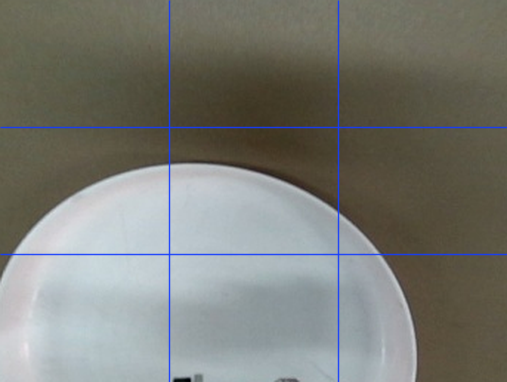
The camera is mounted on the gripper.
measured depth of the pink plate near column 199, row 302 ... 25.3 centimetres
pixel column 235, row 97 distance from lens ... 23.0 centimetres
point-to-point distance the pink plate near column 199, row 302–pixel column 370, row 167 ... 9.4 centimetres
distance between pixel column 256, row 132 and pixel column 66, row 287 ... 10.9 centimetres
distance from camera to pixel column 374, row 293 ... 24.1 centimetres
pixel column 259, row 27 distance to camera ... 22.2 centimetres
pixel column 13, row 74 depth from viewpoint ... 23.1 centimetres
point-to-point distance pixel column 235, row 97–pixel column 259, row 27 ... 2.7 centimetres
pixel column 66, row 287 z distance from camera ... 25.2 centimetres
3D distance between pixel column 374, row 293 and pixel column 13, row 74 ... 17.1 centimetres
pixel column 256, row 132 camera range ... 23.3 centimetres
